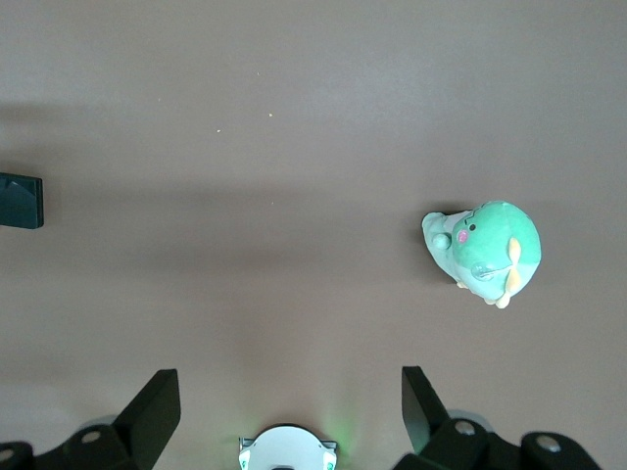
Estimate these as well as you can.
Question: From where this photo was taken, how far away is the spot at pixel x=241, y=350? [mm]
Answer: around 678 mm

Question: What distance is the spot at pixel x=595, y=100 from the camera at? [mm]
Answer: around 560 mm

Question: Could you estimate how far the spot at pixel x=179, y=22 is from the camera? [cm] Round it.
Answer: around 54 cm

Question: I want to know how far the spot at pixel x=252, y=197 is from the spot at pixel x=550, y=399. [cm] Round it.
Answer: around 66 cm

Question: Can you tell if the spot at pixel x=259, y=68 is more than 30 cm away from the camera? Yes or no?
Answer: yes

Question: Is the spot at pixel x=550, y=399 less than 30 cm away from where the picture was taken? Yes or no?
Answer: no

